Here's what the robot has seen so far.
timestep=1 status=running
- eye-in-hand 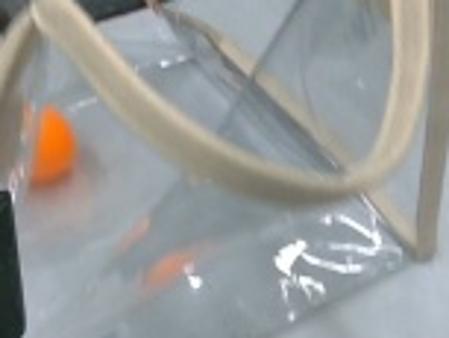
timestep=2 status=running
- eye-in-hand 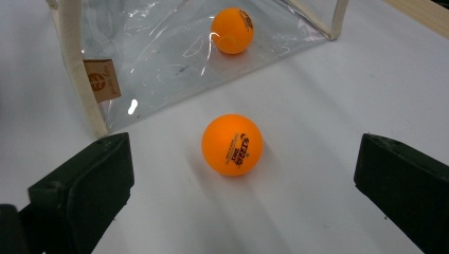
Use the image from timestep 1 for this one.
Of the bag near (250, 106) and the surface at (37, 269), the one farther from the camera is the bag near (250, 106).
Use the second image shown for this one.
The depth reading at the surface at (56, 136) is 0.178 metres.
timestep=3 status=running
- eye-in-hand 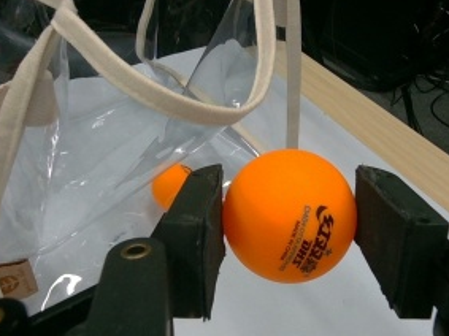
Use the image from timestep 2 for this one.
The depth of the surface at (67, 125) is 0.185 metres.
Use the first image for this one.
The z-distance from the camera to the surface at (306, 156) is 0.363 metres.
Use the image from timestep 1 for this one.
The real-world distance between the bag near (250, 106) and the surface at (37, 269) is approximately 0.159 metres.
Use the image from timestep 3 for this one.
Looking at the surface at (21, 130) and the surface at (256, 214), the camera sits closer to the surface at (256, 214).
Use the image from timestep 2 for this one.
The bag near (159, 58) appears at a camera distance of 0.226 metres.
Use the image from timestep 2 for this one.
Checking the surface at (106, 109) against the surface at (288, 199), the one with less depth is the surface at (288, 199).
